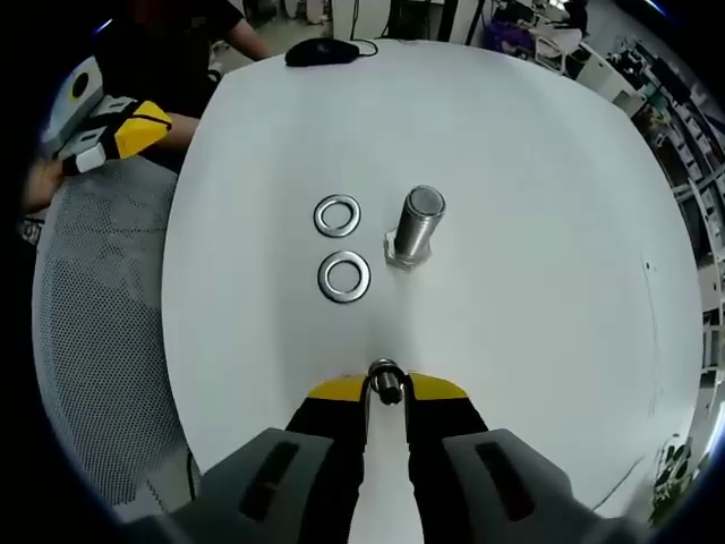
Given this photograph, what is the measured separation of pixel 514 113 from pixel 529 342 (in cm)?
27.8

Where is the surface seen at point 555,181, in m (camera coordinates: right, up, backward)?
(0.195, 0.097, -0.197)

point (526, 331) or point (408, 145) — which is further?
point (408, 145)

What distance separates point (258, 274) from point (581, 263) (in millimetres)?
289

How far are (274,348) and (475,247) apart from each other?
0.16 metres

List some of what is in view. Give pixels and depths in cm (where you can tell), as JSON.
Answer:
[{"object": "mouse", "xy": [323, 51]}, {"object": "small washer", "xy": [385, 379], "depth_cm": 11.9}, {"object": "thick bolt", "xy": [415, 227], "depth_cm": 11.5}]

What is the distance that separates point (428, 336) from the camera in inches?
6.04

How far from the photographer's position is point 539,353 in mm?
150

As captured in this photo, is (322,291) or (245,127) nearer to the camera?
(322,291)

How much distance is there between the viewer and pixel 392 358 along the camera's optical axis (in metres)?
0.15

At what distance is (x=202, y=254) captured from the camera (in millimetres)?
164

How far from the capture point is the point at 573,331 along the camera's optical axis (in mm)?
155

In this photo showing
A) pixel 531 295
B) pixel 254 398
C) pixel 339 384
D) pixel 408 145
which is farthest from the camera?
pixel 408 145

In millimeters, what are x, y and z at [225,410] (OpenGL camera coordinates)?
(-117, -108, -132)

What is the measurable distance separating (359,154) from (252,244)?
0.386 feet

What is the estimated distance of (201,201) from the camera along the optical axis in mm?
178

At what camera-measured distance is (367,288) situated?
0.526 ft

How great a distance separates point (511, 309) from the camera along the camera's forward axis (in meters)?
0.16
